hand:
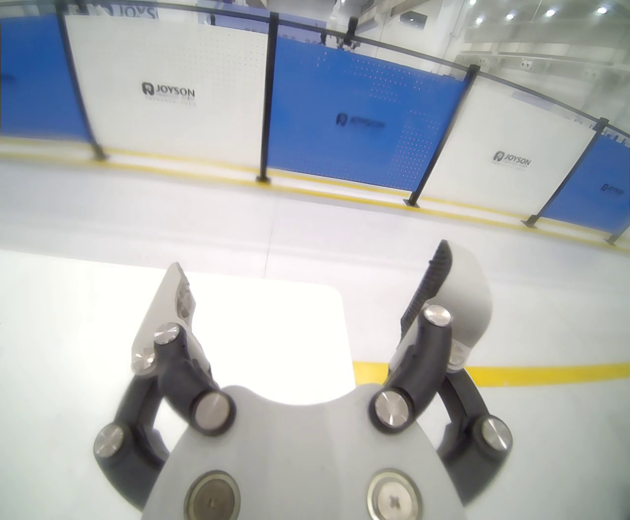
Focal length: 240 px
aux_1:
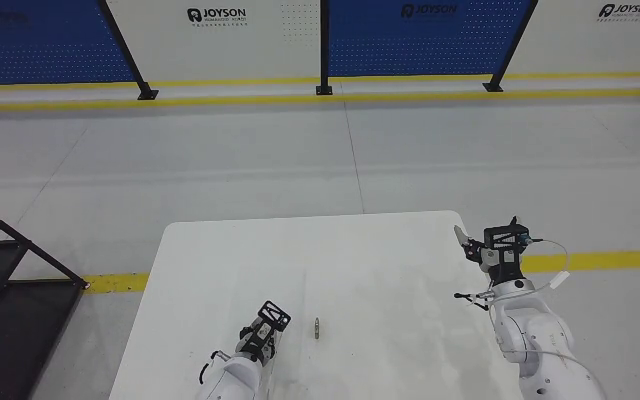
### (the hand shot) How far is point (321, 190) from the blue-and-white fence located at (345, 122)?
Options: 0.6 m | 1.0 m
0.6 m

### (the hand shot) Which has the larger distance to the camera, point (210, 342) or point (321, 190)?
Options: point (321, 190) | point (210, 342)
point (321, 190)

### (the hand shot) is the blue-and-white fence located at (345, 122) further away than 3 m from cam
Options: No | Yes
No

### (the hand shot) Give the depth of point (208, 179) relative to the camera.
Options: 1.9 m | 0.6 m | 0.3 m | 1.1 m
1.9 m

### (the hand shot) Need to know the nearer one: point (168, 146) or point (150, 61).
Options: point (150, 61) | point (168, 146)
point (150, 61)

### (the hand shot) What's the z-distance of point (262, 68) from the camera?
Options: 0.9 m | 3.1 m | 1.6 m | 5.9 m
1.6 m

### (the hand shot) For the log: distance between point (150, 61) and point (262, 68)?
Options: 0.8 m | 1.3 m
0.8 m

